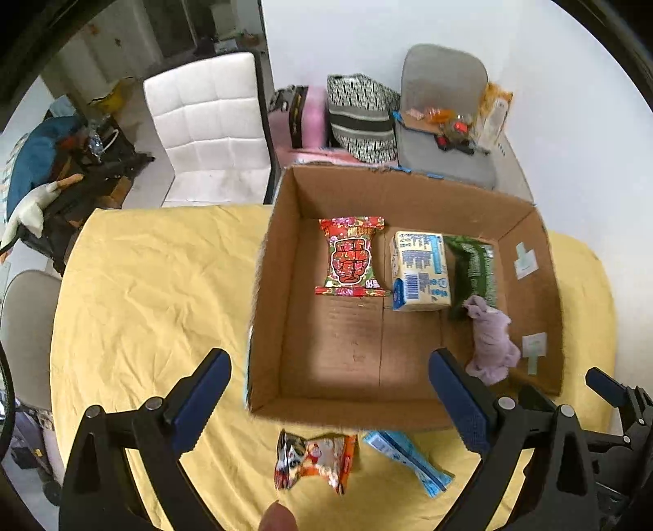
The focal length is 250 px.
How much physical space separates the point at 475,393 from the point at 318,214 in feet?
0.978

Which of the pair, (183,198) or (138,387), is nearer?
(138,387)

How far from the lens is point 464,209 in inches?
11.34

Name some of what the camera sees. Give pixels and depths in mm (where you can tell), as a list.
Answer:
- lilac cloth (492, 343): 244 mm
- yellow cloth (155, 310): 302 mm
- open cardboard box (269, 286)
- white chair (208, 122)
- pale yellow tissue pack (420, 271): 285 mm
- light blue packet (408, 459)

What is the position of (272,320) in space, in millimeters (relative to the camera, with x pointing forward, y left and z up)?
(254, 58, -44)

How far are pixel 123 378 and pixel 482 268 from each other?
0.552 m

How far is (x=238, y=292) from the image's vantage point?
31.4 centimetres

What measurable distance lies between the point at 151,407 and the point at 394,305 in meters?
0.279

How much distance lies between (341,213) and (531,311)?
289 mm

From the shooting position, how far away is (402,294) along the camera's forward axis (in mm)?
282

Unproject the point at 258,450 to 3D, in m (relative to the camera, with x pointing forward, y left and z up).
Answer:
(0.244, 0.085, -0.209)

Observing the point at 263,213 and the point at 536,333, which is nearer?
the point at 536,333

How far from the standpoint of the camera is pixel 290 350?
0.943ft

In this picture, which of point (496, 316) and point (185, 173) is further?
point (185, 173)

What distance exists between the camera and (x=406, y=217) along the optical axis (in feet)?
1.057

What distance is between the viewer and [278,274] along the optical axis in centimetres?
26.7

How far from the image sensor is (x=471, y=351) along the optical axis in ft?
0.929

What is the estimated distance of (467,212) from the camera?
0.957 feet
